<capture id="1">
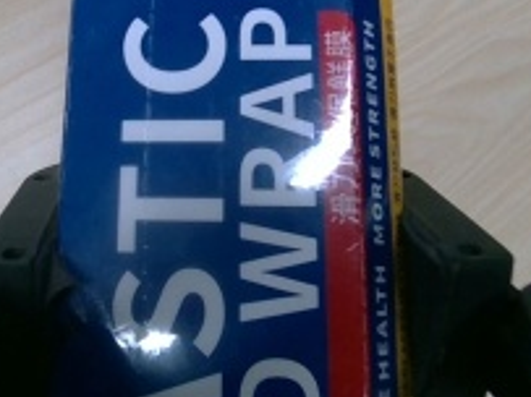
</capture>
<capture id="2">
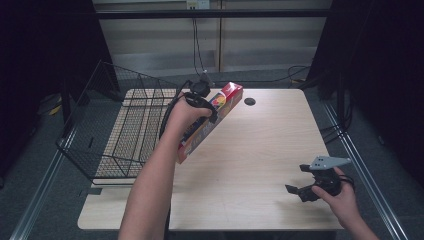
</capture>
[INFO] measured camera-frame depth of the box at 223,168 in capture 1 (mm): 79
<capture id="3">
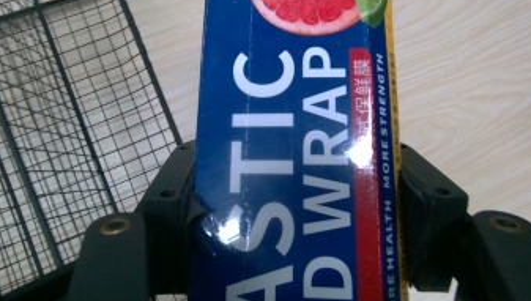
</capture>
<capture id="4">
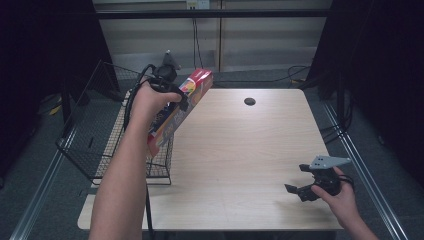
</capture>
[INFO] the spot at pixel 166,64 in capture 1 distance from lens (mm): 81
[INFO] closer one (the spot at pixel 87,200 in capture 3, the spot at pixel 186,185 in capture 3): spot at pixel 186,185 in capture 3
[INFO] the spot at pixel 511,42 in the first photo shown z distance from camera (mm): 316
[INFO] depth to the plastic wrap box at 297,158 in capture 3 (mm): 80
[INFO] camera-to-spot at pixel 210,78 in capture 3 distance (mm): 84
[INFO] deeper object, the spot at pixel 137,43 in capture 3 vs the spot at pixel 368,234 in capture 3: spot at pixel 137,43 in capture 3
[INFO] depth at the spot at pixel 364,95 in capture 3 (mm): 82
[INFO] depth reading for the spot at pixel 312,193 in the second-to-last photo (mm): 78
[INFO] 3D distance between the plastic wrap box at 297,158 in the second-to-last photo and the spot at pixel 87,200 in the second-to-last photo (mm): 266
